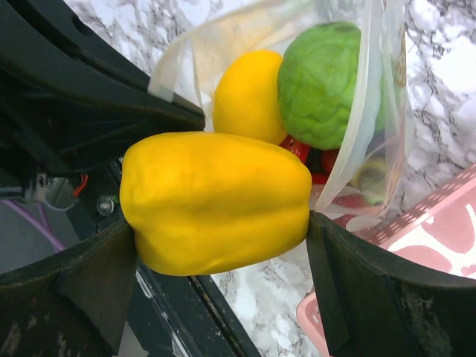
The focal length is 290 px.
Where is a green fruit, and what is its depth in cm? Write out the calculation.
Pixel: (317, 70)
Edge pixels: (306, 143), (326, 23)
Size in pixels = √((326 - 306)² + (143 - 23)²) = 122 px
Real size ≈ 7.0 cm
Distance from the camera = focal length × real size / size in pixels = 290 × 7.0 / 122 = 16.6 cm
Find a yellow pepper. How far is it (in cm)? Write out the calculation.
Pixel: (213, 202)
Edge pixels: (122, 207), (308, 197)
Size in pixels = √((308 - 122)² + (207 - 197)²) = 186 px
Real size ≈ 8.2 cm
Distance from the camera = focal length × real size / size in pixels = 290 × 8.2 / 186 = 12.8 cm
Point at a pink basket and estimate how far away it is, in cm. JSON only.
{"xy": [420, 237], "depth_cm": 29.8}
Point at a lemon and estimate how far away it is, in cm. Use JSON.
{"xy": [245, 98], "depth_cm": 19.9}
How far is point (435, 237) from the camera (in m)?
0.293
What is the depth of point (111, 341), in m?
0.102
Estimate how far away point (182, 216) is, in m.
0.121
